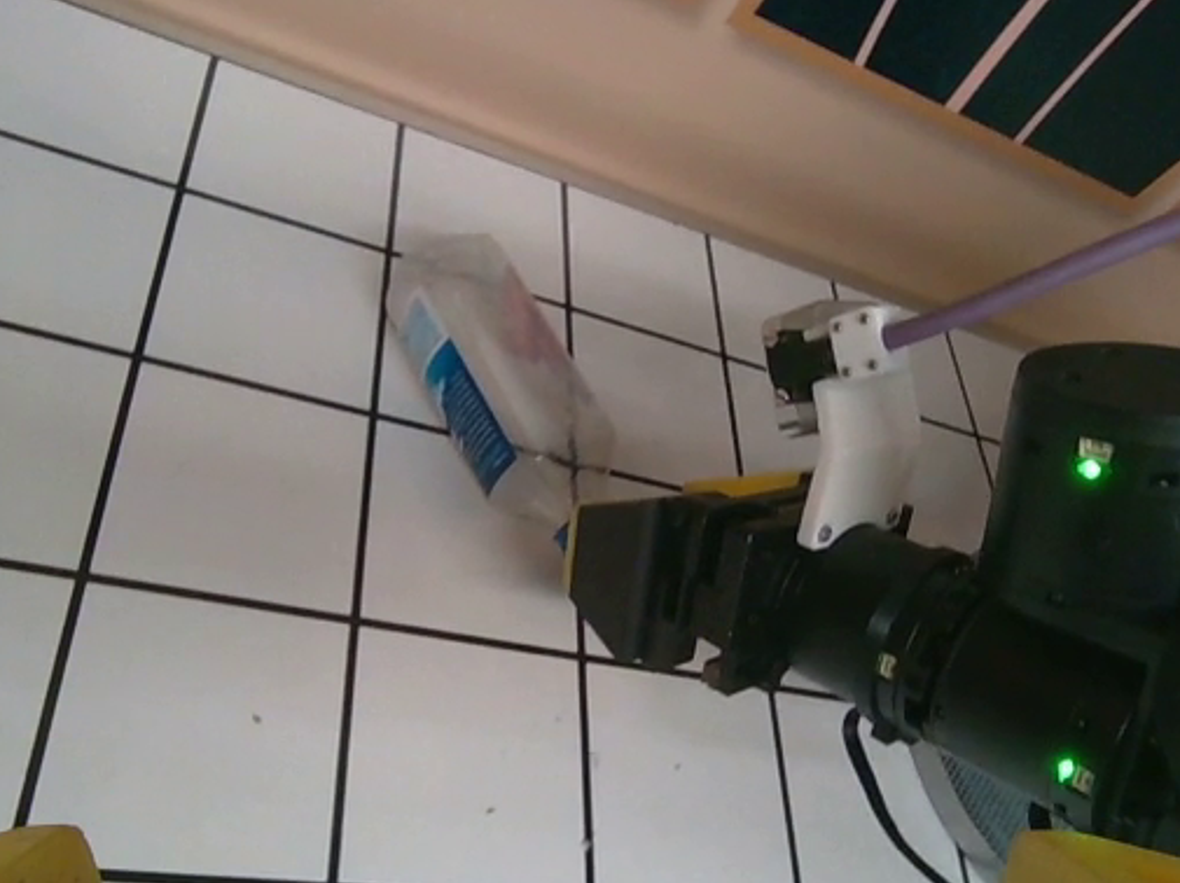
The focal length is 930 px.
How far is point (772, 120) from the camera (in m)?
0.555
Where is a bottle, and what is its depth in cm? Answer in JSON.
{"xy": [517, 405], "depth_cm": 38.5}
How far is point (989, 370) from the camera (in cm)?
65.0
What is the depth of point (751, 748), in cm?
41.6
